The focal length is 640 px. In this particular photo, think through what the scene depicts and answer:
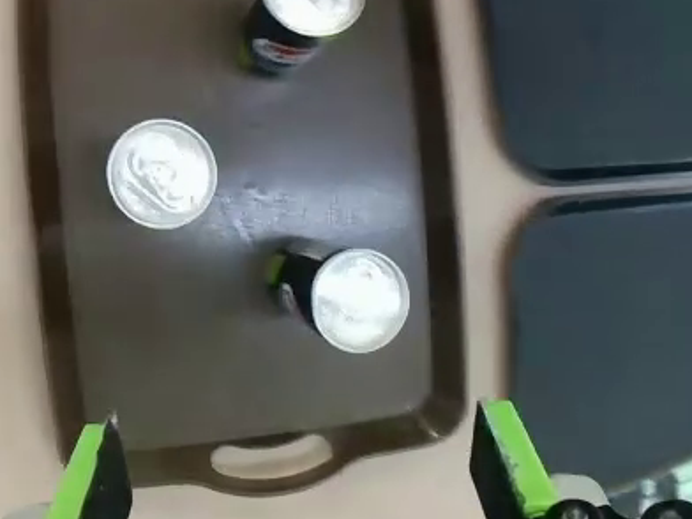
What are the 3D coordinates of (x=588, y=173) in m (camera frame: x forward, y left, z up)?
(0.502, -0.202, 0.068)

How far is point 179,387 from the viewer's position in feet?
1.377

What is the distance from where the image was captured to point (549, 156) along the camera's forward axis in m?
0.488

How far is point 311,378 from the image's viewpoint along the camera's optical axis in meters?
0.446

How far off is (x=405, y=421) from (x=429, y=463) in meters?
0.047

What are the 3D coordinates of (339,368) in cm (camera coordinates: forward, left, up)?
(45.1, 0.4, -7.7)

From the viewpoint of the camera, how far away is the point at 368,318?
32.5 centimetres

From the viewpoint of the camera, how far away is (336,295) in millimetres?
319

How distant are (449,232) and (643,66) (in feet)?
0.819

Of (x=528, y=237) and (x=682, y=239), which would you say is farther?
(x=682, y=239)

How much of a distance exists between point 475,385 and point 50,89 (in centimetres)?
37.7

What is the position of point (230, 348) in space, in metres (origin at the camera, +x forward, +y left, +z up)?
(0.427, 0.078, -0.061)

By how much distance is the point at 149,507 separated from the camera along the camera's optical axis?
42.2 centimetres

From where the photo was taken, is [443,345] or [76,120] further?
[443,345]

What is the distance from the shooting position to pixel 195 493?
0.431 m

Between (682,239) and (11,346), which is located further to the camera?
(682,239)

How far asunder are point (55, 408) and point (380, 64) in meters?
0.329

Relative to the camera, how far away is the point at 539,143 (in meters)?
0.485

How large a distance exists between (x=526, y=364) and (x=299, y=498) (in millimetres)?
206

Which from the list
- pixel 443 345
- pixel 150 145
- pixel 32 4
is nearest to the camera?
pixel 150 145

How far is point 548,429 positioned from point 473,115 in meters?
0.264

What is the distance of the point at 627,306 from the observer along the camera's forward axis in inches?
20.71

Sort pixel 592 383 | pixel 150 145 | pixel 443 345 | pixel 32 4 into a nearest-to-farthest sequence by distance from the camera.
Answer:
pixel 150 145
pixel 32 4
pixel 443 345
pixel 592 383
